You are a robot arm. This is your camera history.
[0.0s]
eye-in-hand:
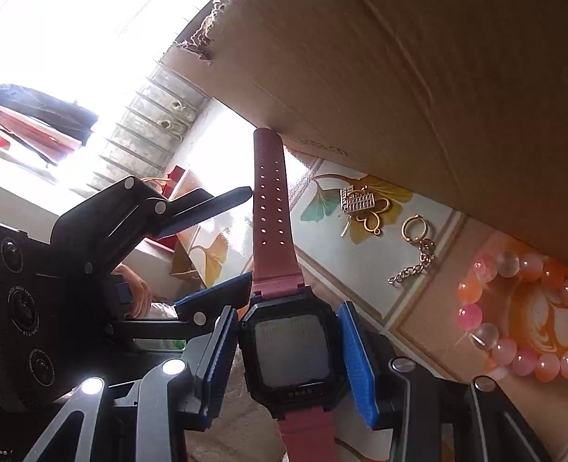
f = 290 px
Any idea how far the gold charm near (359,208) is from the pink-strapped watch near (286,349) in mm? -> 78
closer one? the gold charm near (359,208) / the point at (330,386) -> point at (330,386)
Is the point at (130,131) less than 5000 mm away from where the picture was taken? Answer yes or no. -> yes
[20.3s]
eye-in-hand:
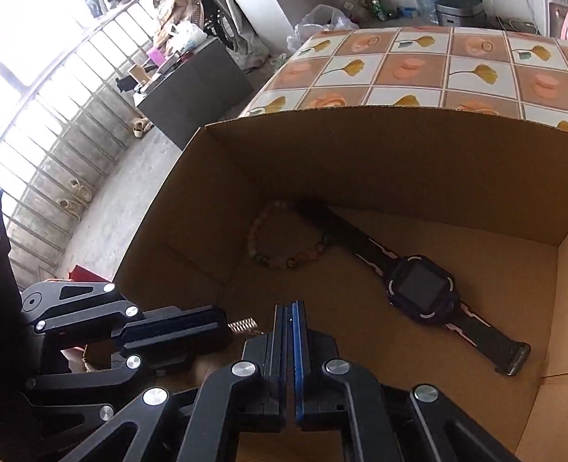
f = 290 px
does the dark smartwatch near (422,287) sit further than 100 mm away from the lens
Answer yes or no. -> yes
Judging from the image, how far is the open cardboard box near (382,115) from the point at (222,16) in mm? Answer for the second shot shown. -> 1988
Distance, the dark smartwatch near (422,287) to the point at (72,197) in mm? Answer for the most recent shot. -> 2532
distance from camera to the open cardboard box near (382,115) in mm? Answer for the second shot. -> 149
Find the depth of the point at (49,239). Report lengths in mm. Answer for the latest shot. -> 1769
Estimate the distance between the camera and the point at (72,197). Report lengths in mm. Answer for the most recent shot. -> 1877
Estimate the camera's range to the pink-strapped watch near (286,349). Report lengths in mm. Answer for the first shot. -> 117
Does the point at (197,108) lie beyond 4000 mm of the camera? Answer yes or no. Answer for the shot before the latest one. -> no
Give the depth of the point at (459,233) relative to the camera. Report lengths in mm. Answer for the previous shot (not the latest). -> 101
